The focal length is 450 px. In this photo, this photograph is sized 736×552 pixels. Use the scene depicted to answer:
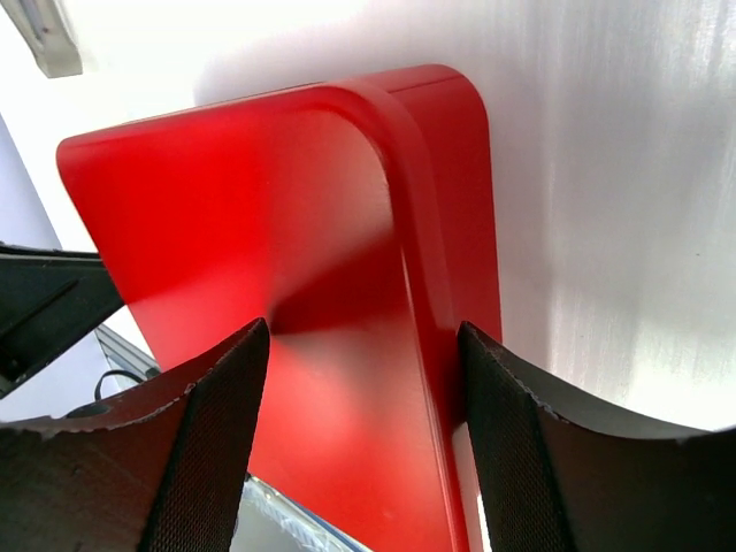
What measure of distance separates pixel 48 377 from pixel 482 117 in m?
0.77

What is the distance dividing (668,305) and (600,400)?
7.0 centimetres

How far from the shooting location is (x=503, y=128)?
14.7cm

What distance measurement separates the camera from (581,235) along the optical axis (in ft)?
0.47

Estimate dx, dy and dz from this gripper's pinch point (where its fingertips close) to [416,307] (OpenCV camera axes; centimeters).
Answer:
(1.5, -1.0, -3.6)

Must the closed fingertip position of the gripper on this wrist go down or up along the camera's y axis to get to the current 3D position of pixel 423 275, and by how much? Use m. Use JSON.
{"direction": "up", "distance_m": 0.018}

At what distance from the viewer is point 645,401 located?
0.498 ft

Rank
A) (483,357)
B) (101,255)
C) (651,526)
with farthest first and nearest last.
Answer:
(101,255)
(483,357)
(651,526)

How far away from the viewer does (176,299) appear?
0.19m

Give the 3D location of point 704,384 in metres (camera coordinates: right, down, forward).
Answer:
(0.103, 0.034, 0.137)

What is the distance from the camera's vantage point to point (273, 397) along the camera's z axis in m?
0.18

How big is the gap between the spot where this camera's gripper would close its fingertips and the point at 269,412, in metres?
0.07

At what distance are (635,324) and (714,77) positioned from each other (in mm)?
73

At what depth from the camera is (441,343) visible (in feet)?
0.40

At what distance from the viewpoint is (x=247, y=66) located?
216 mm

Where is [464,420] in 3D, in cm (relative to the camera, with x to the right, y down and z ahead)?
(2.8, 4.4, 13.5)

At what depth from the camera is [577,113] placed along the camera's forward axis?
0.13 metres

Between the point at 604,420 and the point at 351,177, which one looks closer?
the point at 604,420

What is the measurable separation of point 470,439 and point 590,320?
0.06m

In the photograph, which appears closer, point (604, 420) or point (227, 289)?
point (604, 420)

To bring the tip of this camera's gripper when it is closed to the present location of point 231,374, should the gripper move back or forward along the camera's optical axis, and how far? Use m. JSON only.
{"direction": "back", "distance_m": 0.041}

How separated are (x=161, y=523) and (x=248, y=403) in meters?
0.05

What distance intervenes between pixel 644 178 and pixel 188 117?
13.8 centimetres

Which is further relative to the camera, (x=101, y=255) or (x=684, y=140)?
(x=101, y=255)

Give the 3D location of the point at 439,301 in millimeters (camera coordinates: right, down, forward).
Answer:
(19, 7, 119)

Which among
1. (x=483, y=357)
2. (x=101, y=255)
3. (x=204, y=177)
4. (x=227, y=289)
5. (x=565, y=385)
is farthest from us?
(x=101, y=255)

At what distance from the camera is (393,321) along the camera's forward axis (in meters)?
0.12
